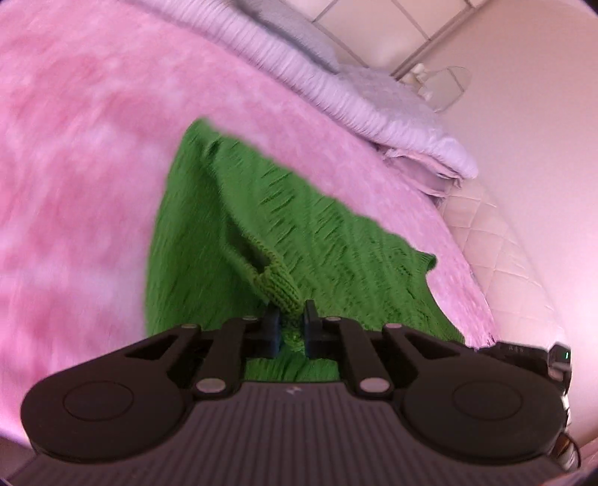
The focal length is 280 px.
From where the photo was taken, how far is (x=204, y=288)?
173 millimetres

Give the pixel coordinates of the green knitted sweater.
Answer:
[336, 254]

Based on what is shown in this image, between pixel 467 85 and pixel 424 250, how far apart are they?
1609 millimetres

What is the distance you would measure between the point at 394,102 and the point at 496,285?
834 mm

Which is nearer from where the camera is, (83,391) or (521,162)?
(83,391)

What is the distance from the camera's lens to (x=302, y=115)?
66.5 centimetres

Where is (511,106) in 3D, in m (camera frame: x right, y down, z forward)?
(1.323, -0.811, 1.158)

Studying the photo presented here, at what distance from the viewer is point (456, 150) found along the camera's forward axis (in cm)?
96.5

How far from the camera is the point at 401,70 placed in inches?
77.78

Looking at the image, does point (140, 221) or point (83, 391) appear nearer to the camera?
point (83, 391)

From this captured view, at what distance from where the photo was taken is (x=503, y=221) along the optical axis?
0.982m

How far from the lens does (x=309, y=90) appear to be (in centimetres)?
75.1

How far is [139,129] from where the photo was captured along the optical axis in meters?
0.249

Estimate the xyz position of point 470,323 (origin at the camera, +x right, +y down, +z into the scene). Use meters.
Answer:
(0.471, 0.221, 0.612)

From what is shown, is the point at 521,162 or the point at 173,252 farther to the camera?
the point at 521,162

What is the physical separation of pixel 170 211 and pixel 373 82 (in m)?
1.274

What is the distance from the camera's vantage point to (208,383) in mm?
61

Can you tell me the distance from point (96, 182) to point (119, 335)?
123mm
